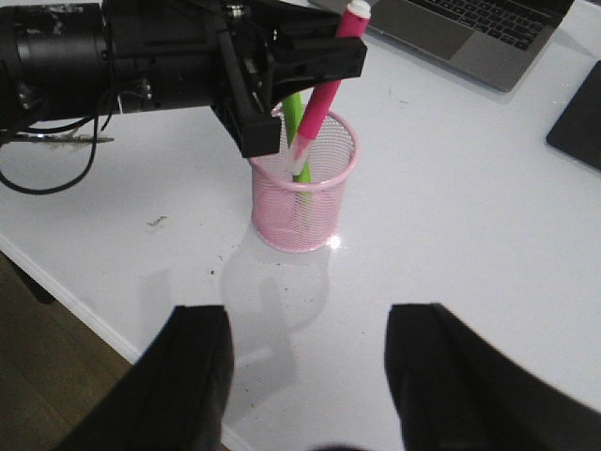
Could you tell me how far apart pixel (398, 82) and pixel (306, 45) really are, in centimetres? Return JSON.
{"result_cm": 33.5}

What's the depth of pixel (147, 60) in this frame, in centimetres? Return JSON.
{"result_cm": 24.1}

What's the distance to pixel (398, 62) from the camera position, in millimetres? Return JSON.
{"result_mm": 591}

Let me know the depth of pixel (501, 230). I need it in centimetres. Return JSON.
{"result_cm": 44.8}

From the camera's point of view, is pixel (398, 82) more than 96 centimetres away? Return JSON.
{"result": false}

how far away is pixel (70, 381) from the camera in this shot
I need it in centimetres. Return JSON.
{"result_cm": 110.0}

